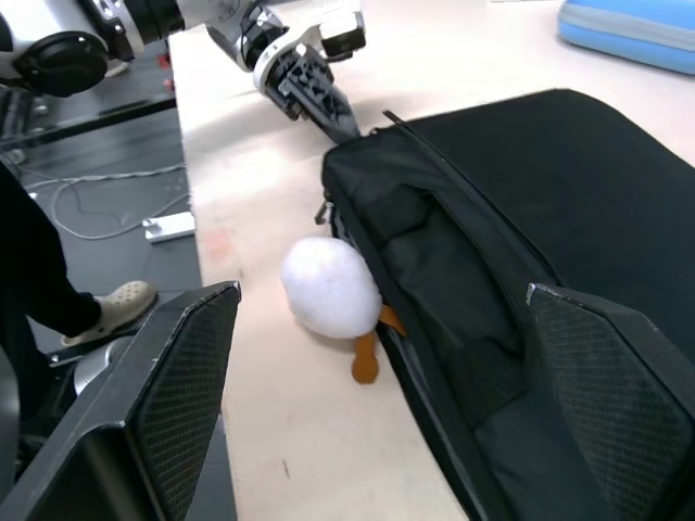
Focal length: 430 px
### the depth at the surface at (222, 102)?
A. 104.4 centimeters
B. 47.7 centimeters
B

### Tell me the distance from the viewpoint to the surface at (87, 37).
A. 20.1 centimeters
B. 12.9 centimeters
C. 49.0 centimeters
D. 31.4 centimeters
D

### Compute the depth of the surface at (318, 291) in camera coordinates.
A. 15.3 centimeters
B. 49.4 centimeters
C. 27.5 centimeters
C

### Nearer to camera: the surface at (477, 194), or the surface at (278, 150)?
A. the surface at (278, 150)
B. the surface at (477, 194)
B

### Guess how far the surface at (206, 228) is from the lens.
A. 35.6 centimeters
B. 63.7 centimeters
A

